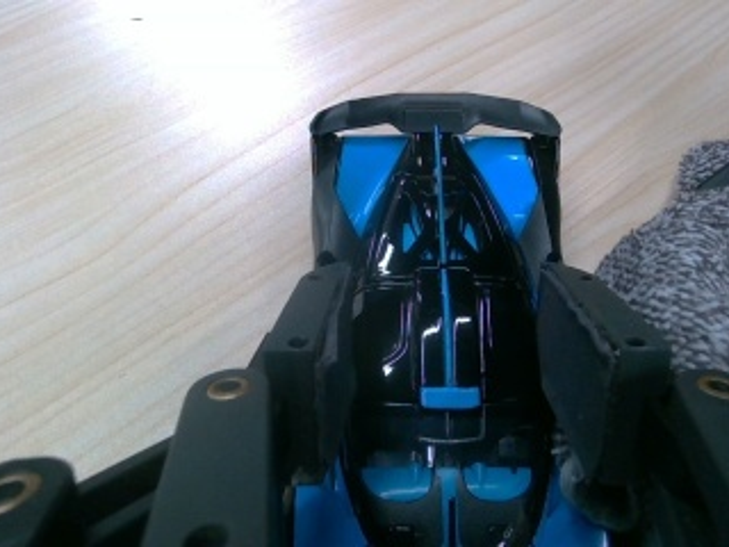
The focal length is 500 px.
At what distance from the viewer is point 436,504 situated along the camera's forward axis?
0.279 ft

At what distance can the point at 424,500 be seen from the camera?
86mm

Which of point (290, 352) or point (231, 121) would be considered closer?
point (290, 352)

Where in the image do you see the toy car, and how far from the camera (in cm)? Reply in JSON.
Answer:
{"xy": [436, 308], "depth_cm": 9.7}

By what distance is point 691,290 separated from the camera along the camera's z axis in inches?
3.67

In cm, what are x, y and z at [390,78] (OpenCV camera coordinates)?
(1.1, -7.8, 19.6)

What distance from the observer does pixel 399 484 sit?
8.7 centimetres

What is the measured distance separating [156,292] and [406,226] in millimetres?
85

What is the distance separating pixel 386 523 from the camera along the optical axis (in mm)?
85

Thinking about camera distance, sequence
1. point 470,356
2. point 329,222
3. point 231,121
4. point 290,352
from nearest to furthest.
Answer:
point 290,352
point 470,356
point 329,222
point 231,121

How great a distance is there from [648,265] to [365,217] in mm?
62

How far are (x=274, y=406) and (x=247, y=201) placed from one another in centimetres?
11.0

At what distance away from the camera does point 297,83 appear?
0.197 metres

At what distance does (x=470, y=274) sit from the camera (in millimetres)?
100

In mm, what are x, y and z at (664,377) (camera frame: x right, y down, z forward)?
(41, 14, 64)

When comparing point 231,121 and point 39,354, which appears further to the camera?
point 231,121

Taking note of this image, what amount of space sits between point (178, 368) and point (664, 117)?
190 mm

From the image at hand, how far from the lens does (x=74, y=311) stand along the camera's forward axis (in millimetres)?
150
